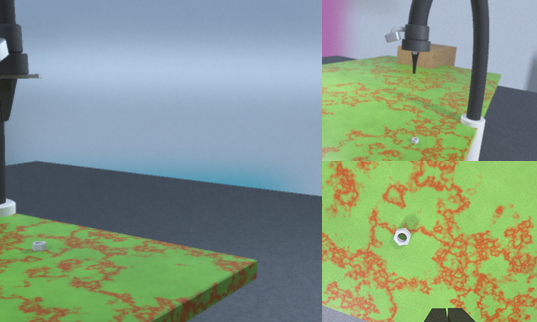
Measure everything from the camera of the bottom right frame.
Prompt: Tell me the distance from the viewpoint to the spot at (453,227). (Unit: meters) Answer in a sentence.
Response: The camera is 0.292 meters from the spot at (453,227).

Prompt: Tell me the distance from the viewpoint to the nut at (399,240). (Unit: meters) Answer in a sentence.
Response: The camera is 0.292 meters from the nut at (399,240).

Prompt: Tell me the distance from the viewpoint to the spot at (495,316). (Unit: meters) Answer in a sentence.
Response: The camera is 0.334 meters from the spot at (495,316).

Prompt: Tell me the distance from the viewpoint to the spot at (324,215). (Unit: meters) Answer in a sentence.
Response: The camera is 0.289 meters from the spot at (324,215).

